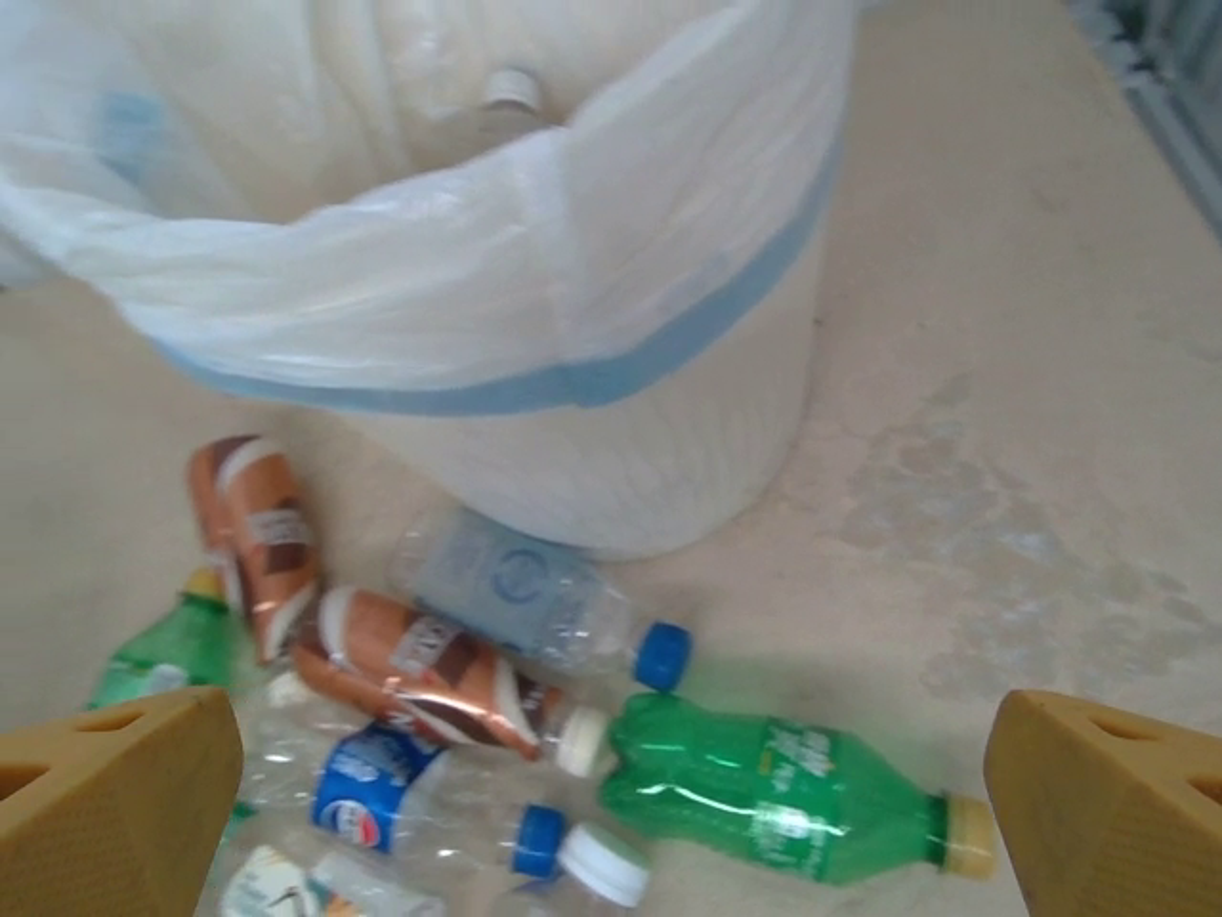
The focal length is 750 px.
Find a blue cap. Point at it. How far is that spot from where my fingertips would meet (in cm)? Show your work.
Where the fingertips would meet: pixel (611, 725), depth ≈ 9.4 cm
Blue cap: pixel (663, 654), depth ≈ 35.5 cm
Forward = object depth - fingertip depth = 35.5 - 9.4 = 26.1 cm
Right of the fingertips ≈ 2.6 cm
Down from the fingertips ≈ 6.1 cm
Total distance = √(forward² + right² + down²) = √(26.1² + 2.6² + 6.1²) = 26.9 cm
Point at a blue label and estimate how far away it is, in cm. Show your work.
Pixel: (367, 778)
Edge pixels: (329, 762), (401, 798)
Apparent span = √((401 - 329)² + (798 - 762)²) = 80 px
True span ≈ 3.7 cm
Distance from the camera = focal length · true span / apparent span = 750 · 3.7 / 80 = 34.7 cm
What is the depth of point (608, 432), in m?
0.255
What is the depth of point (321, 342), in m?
0.179
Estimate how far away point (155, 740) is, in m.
0.079
